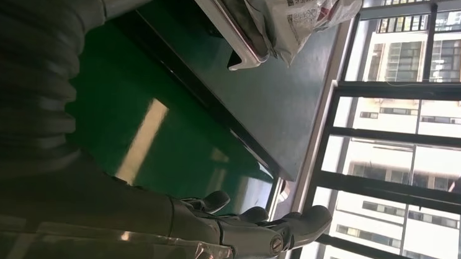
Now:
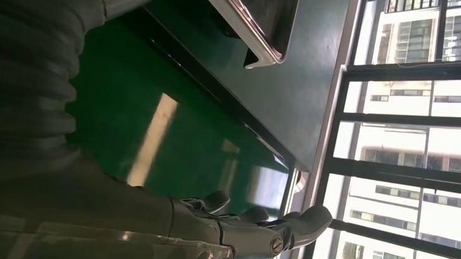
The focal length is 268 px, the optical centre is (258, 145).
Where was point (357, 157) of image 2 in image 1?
[345, 172]
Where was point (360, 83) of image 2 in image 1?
[350, 99]
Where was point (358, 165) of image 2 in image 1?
[345, 179]
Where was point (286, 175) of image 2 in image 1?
[270, 184]
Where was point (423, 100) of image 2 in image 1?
[411, 119]
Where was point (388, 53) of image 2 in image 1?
[378, 72]
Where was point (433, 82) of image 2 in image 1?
[421, 101]
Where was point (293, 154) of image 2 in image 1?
[277, 162]
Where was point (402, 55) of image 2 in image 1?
[392, 74]
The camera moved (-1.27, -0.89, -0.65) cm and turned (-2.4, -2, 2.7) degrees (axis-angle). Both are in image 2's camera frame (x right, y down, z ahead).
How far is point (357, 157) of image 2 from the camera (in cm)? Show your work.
In image 1: (345, 172)
Lens distortion: small
With the camera's turn undone = (345, 172) rotated by (2.4, 2, -2.7) degrees = (356, 157)
Shift in x = 356 - 357 = -1 px, too small to triangulate
Estimated depth: about 327.4 cm
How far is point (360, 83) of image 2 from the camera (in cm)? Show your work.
In image 1: (350, 99)
Lens distortion: small
With the camera's turn undone = (350, 99) rotated by (2.4, 2, -2.7) degrees = (359, 82)
Shift in x = 359 - 360 = -1 px, too small to triangulate
Estimated depth: about 358.6 cm
